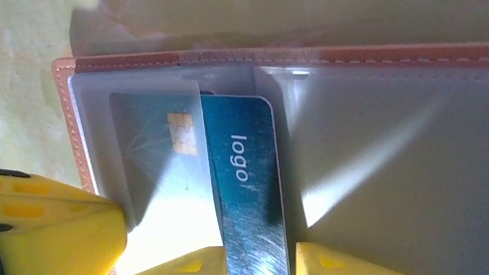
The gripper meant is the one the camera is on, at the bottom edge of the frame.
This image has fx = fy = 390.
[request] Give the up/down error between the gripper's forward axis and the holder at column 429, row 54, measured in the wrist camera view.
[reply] Up by 5.2 cm.
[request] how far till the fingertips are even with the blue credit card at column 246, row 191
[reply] 1.2 cm.
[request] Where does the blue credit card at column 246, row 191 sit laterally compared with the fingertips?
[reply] Left by 0.4 cm.
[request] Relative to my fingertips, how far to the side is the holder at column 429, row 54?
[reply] Right by 3.1 cm.
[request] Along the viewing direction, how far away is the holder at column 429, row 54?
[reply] 7.1 cm.
